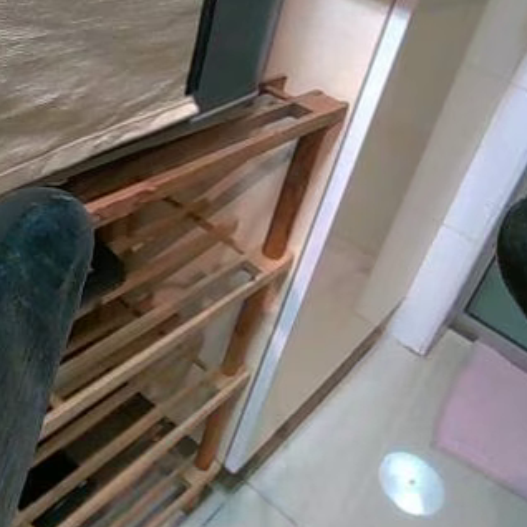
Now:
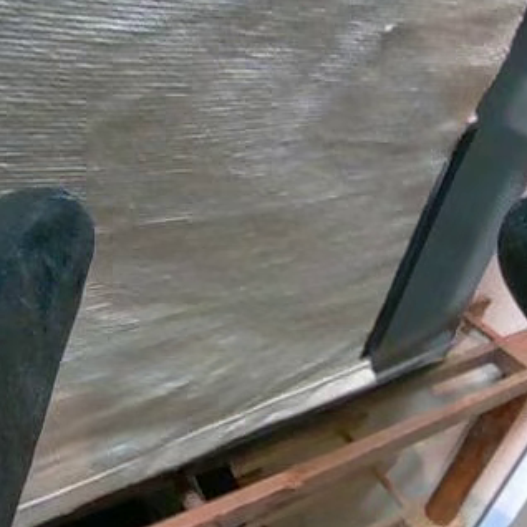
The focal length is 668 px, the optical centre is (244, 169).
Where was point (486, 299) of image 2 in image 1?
[283, 76]
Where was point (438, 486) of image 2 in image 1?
[269, 229]
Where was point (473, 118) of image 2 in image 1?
out of view
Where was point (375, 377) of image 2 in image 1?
[198, 112]
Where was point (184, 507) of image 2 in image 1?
hidden
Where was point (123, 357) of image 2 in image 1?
[13, 67]
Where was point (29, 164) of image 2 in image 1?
out of view
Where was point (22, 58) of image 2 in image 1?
out of view
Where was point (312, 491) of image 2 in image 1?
[166, 196]
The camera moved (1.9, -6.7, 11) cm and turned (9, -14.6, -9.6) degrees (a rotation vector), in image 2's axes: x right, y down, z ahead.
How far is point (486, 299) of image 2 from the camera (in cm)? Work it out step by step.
Match in image 1: (283, 76)
Lens distortion: small
Without the rotation = (283, 76) rotated by (-9, 14.6, 9.6) degrees = (466, 202)
Disparity in y = 202 - 299 = -97 px
Pixels from centre = 202 - 169 = 33 px
Depth = (focal length * move down - pixels from centre * move ahead) / disparity = (668 * (-6.7) - 33 * 11) / (-97) = (-4475.6 - 363) / (-97) = -4838.6 / (-97) = 49.9 cm
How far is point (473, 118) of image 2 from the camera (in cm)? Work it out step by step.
Match in image 1: out of view, so can't triangulate
Estimated depth ≈ 26.9 cm
